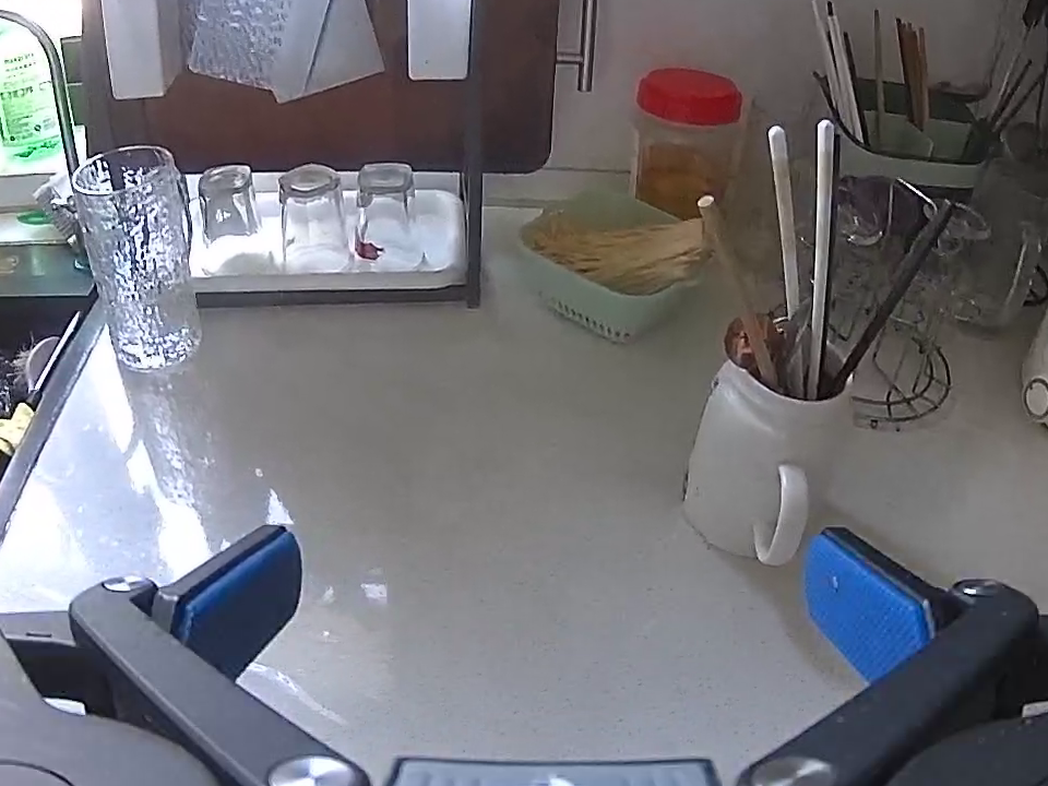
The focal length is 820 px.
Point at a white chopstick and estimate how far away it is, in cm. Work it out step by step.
Position in the image: (826, 131)
Endpoints: (812, 399), (827, 119)
Size in pixels = sqrt((827 - 812)^2 + (399 - 119)^2) = 280 px
True size: about 15.6 cm
Depth = focal length * true size / size in pixels = 820 * 15.6 / 280 = 45.7 cm
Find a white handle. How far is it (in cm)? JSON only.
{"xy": [777, 545], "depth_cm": 43.1}
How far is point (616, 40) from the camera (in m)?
0.710
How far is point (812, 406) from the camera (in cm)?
42.6
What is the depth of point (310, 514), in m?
0.493
